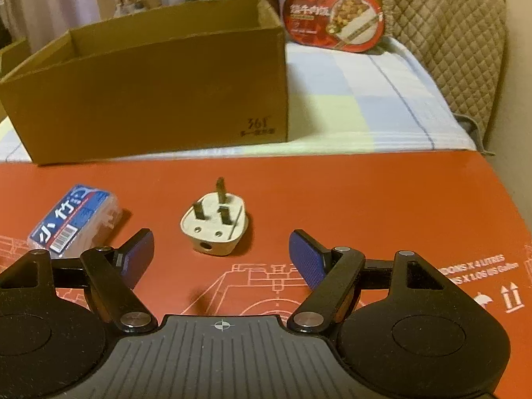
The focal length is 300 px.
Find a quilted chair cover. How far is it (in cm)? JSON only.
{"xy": [447, 29], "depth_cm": 49.0}
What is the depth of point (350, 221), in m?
0.23
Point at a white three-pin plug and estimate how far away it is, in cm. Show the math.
Position in the image: (215, 222)
Edges: (193, 246), (242, 198)
Size in the image = sqrt((242 - 193)**2 + (246 - 198)**2) = 69 px
Actual size ~ 5.4 cm
Depth = focal length * actual size / size in the image = 300 * 5.4 / 69 = 23.5 cm
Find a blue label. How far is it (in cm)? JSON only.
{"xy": [77, 220], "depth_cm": 22.3}
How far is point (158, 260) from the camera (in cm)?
22.3
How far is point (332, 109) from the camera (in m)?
0.36
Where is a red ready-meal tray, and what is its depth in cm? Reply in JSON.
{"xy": [335, 17], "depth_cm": 48.9}
